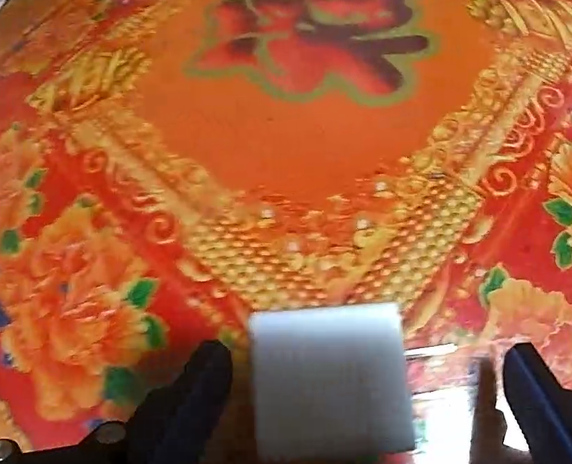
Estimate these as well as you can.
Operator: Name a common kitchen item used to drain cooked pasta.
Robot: A colander
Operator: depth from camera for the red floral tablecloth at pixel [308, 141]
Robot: 17.8 centimeters.
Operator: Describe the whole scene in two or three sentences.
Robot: A plain, pale block sits between the dark fingers of a gripper at the bottom of the view. Beneath it is a shiny red and orange surface printed with large flowers, green leaves and ornate gold borders. Part of a big red character with a greenish-gold outline shows near the top.
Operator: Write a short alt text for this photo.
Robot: A pale block between dark gripper fingers above a festive red and gold patterned surface.
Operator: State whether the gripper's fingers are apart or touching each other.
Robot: The gripper's fingers are apart.
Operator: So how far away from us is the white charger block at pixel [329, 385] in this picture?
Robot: I'd say 10.4 centimeters.
